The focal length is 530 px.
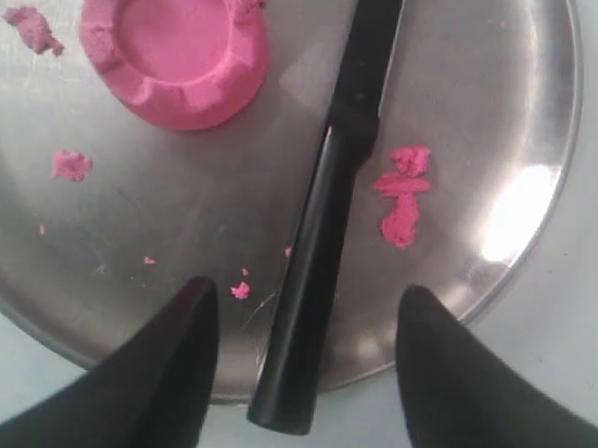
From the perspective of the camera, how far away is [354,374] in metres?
0.212

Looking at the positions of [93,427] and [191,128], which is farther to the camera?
[191,128]

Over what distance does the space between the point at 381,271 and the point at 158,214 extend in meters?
0.093

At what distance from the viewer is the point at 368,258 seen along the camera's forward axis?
0.220m

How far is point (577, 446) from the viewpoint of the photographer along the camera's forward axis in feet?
0.214

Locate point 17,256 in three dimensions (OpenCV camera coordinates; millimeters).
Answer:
(-107, 12, 210)

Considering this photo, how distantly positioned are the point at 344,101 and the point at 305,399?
11.4 centimetres

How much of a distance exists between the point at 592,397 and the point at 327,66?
179mm

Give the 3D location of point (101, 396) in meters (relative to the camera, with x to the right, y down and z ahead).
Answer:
(-0.028, 0.024, 0.077)

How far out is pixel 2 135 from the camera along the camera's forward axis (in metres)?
0.213

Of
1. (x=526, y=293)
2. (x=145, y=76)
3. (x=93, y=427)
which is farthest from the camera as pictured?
(x=526, y=293)

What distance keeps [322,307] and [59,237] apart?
0.107 m

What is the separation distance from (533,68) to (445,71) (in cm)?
3.6

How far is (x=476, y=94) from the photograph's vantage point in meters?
0.223

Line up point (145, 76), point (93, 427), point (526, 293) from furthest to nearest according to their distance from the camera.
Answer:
point (526, 293)
point (145, 76)
point (93, 427)

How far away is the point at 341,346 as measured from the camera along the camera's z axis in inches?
8.51

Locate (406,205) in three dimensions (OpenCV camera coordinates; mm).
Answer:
(44, -8, 220)

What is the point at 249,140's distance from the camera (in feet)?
0.719

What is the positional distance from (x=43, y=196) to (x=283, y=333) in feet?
0.357

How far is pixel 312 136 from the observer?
0.220 m

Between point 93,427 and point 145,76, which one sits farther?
point 145,76

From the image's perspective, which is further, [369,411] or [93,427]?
[369,411]

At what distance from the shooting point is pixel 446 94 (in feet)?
0.731
